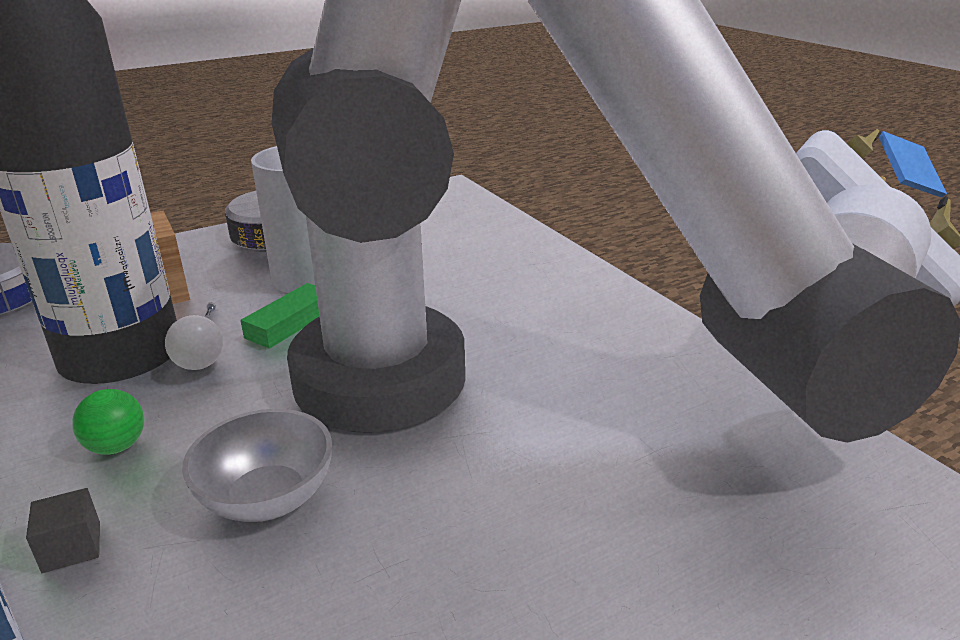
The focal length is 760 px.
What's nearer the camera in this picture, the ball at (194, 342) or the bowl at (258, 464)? bowl
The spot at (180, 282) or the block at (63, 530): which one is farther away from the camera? spot at (180, 282)
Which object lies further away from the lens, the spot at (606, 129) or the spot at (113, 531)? spot at (606, 129)
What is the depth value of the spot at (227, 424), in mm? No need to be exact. 448
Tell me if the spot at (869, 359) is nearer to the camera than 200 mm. No.
